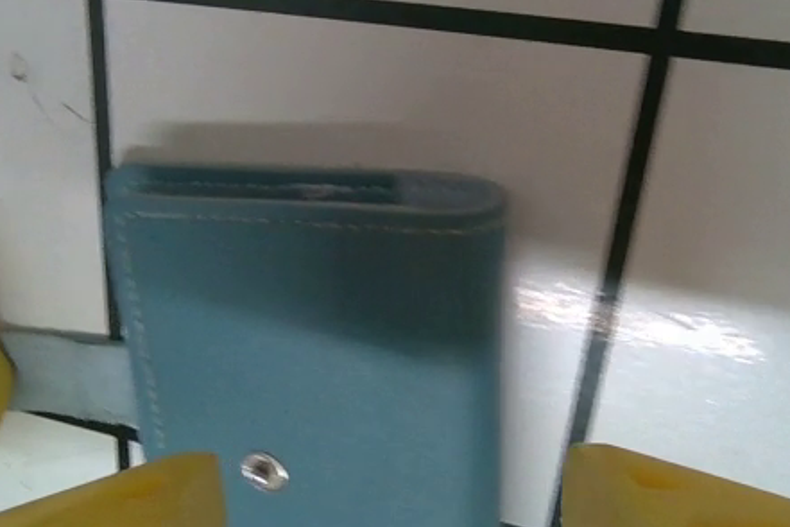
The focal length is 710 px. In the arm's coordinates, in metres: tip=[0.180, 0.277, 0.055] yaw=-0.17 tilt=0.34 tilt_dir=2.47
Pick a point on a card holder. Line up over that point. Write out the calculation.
Card holder: at (323, 362)
Going straight down, the gripper lands at: (437, 384)
Offset right in the picture ≈ -0.020 m
Offset up in the picture ≈ 0.003 m
Picture right, in the arm's axes = (cos(yaw), sin(yaw)) = (cos(-0.17), sin(-0.17)) = (0.986, -0.169)
Picture up, in the arm's axes = (-sin(yaw), cos(yaw)) = (0.169, 0.986)
Move = offset right × picture right + offset up × picture up = -0.020 × (0.986, -0.169) + 0.003 × (0.169, 0.986) = (-0.019, 0.006) m
New position = tip + move = (0.180, 0.277) + (-0.019, 0.006) = (0.161, 0.283) m
Length of the move = √((-0.019)² + 0.006²) = 0.01992 m
Lined up to begin with (within 0.02 m)? 0.01992 < 0.02, so yes
